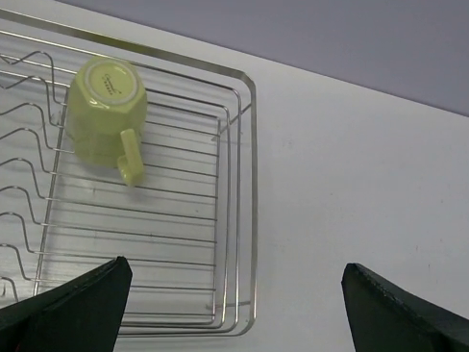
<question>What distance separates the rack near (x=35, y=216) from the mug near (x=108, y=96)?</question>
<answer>I'd say 7 inches.</answer>
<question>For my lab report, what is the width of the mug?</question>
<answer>About 3 inches.</answer>
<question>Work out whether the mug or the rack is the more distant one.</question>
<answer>I think the rack.</answer>
